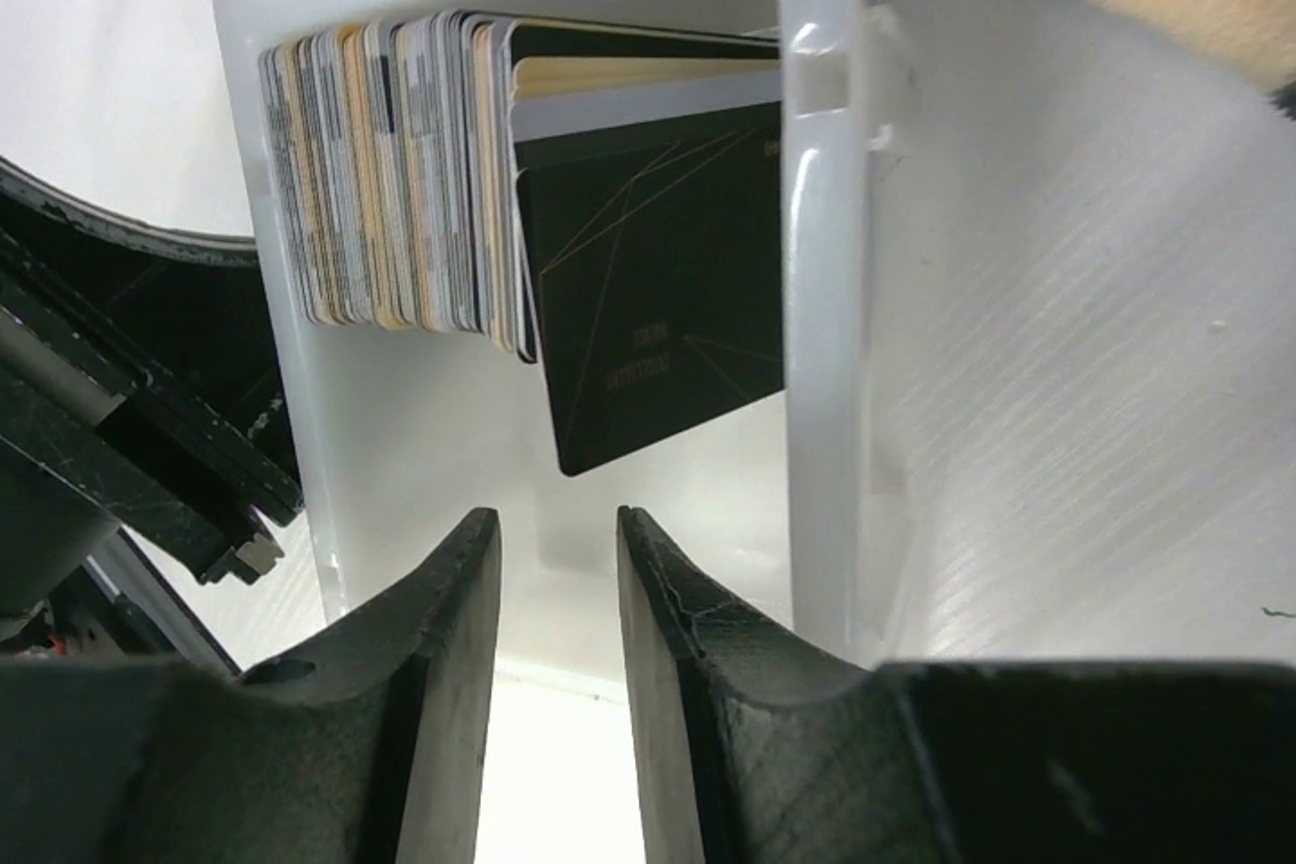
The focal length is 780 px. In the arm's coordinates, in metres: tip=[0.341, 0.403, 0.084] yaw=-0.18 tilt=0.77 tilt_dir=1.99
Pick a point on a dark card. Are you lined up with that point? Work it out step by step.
Dark card: pixel (648, 216)
Going straight down, the gripper lands at: (686, 432)
Error right in the image ≈ 0.012 m, after correcting for the viewing angle (in raw pixels, the point is left of the landing spot)
Error up in the image ≈ 0.056 m
Image right, in the arm's axes = (cos(yaw), sin(yaw)) = (cos(-0.18), sin(-0.18)) = (0.984, -0.179)
Image up, in the arm's axes = (-sin(yaw), cos(yaw)) = (0.179, 0.984)
Move = error right * image right + error up * image up = 0.012 * (0.984, -0.179) + 0.056 * (0.179, 0.984) = (0.022, 0.053) m
Goal = tip + move = (0.341, 0.403) + (0.022, 0.053) = (0.363, 0.456) m
Distance to move = sqrt(0.022^2 + 0.053^2) = 0.057 m
Lined up (within 0.02 m)? 0.057 >= 0.02, so no
